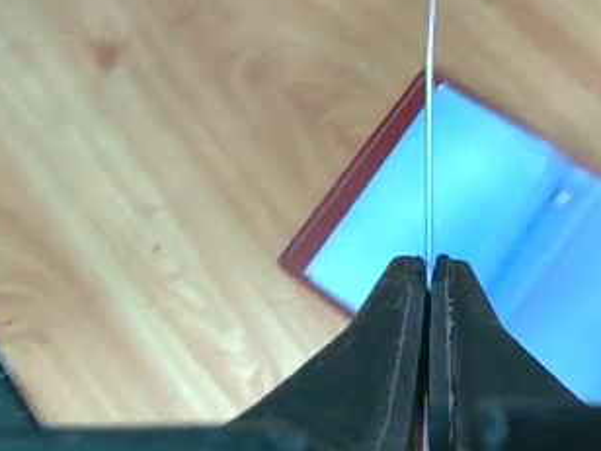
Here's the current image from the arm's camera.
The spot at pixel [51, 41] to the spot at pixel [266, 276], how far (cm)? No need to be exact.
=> about 17 cm
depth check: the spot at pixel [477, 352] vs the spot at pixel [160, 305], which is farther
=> the spot at pixel [160, 305]
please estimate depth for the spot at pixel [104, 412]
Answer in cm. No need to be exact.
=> about 36 cm
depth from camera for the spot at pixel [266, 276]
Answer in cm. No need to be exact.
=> about 35 cm
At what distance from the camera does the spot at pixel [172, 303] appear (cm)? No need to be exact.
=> about 36 cm
